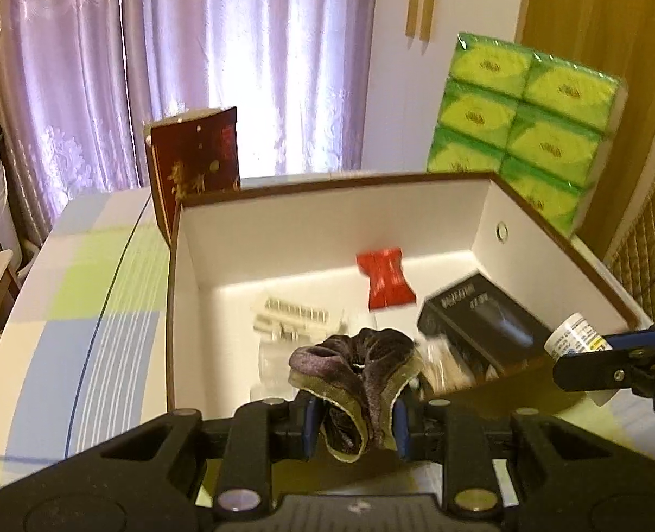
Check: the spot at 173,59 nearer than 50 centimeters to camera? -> No.
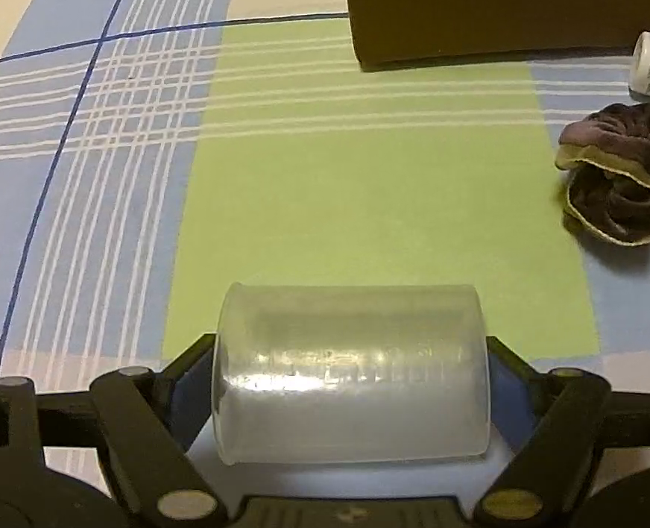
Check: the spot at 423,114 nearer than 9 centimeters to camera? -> No.
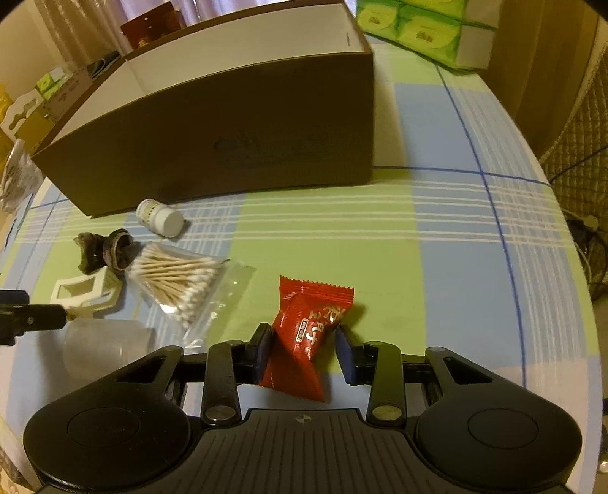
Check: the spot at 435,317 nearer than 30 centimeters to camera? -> Yes.
